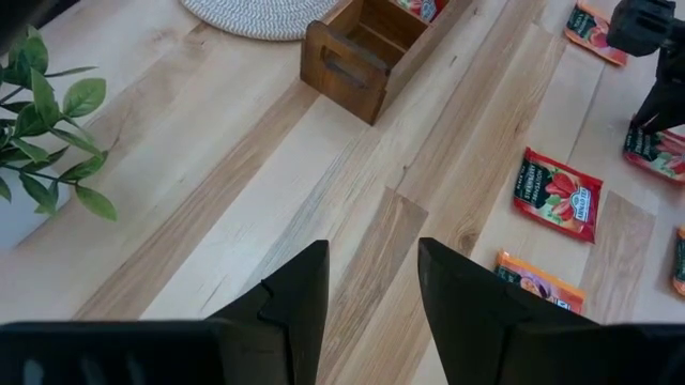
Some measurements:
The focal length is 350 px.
Compared to the red tea sachet at (653, 150), which way vertically is the wooden box at (353, 76) in the image, down or up? Answer: up
The wooden box at (353, 76): which way does the dark green label at (533, 180) have to move to get there, right or left? Answer: left
For lining up with the potted plant at (32, 183), which lateral direction is correct for the gripper? Answer: left
